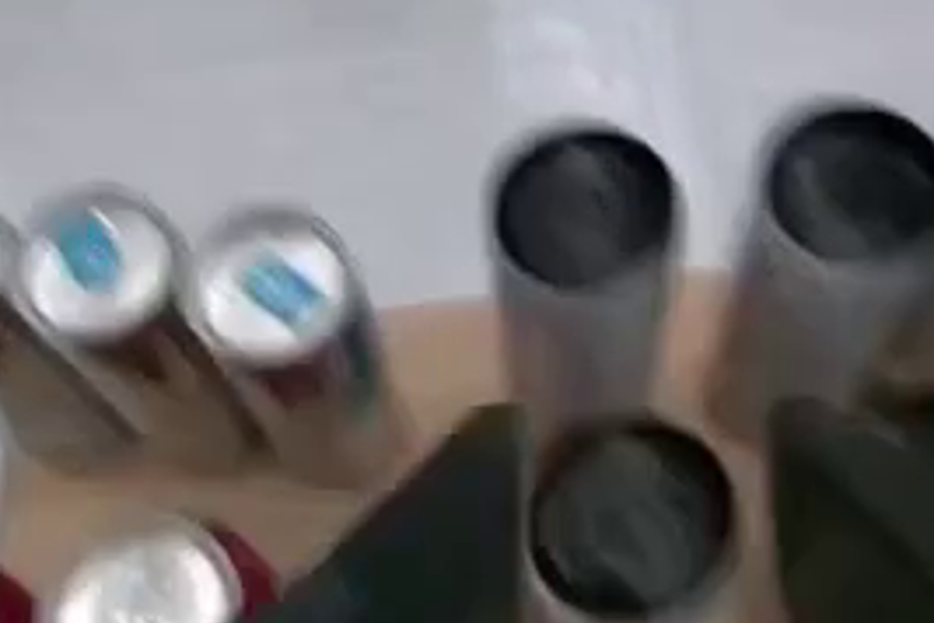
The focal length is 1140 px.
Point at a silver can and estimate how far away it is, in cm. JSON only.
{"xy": [281, 313], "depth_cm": 33.0}
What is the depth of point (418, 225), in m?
0.549
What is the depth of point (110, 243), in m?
0.342
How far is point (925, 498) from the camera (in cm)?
8.3
